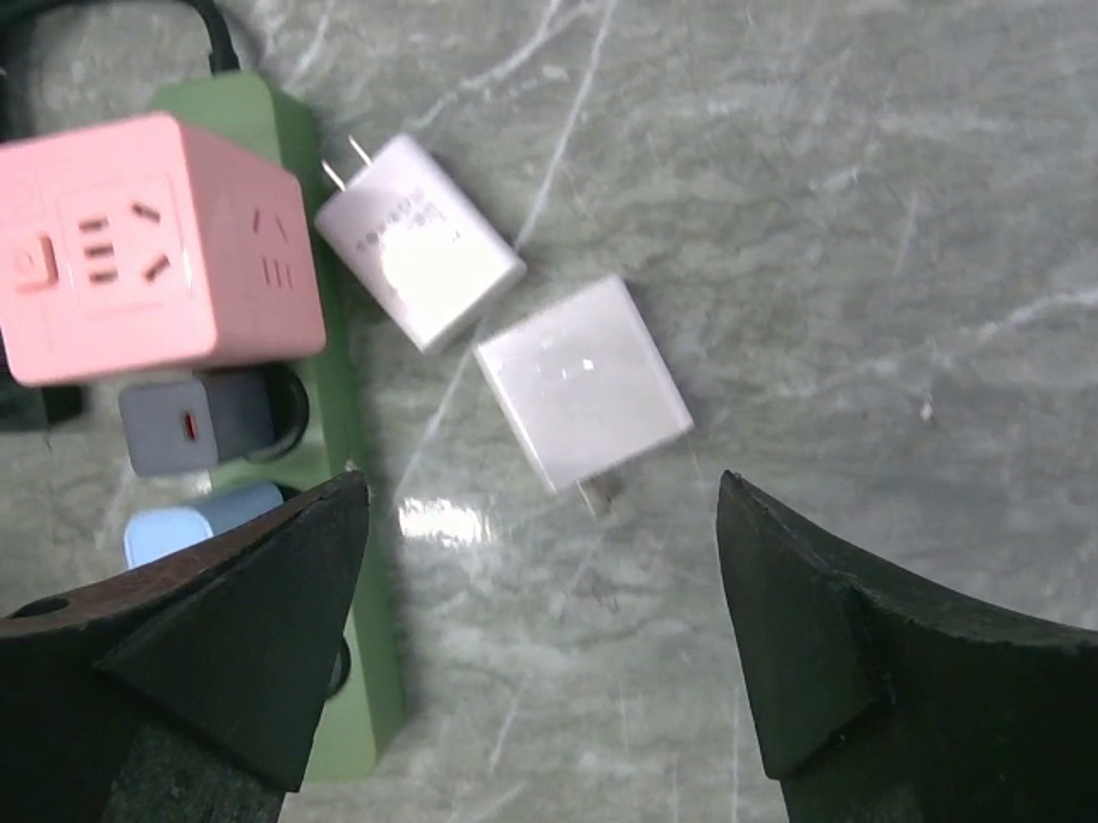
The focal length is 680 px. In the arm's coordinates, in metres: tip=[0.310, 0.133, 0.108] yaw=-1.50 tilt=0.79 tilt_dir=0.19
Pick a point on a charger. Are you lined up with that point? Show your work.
Charger: pixel (424, 252)
Where the gripper would land if lowered vertically: (574, 444)
Gap right in the image: about -0.050 m
Gap up in the image: about 0.063 m
Image right, in the arm's axes = (cos(yaw), sin(yaw)) = (cos(-1.50), sin(-1.50)) = (0.071, -0.997)
Image up, in the arm's axes = (-sin(yaw), cos(yaw)) = (0.997, 0.071)
Move = gap right * image right + gap up * image up = -0.050 * (0.071, -0.997) + 0.063 * (0.997, 0.071) = (0.059, 0.054) m
Goal = tip + move = (0.310, 0.133) + (0.059, 0.054) = (0.369, 0.187) m
Distance to move = sqrt(0.059^2 + 0.054^2) = 0.080 m
Lined up (within 0.02 m)? 0.080 >= 0.02, so no
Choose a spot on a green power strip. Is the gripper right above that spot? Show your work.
Green power strip: pixel (237, 107)
Where the gripper would land if lowered vertically: (574, 444)
Gap right in the image: about -0.110 m
Gap up in the image: about 0.111 m
Image right, in the arm's axes = (cos(yaw), sin(yaw)) = (cos(-1.50), sin(-1.50)) = (0.071, -0.997)
Image up, in the arm's axes = (-sin(yaw), cos(yaw)) = (0.997, 0.071)
Move = gap right * image right + gap up * image up = -0.110 * (0.071, -0.997) + 0.111 * (0.997, 0.071) = (0.103, 0.118) m
Goal = tip + move = (0.310, 0.133) + (0.103, 0.118) = (0.413, 0.251) m
Distance to move = sqrt(0.103^2 + 0.118^2) = 0.157 m
Lined up (within 0.02 m)? 0.157 >= 0.02, so no
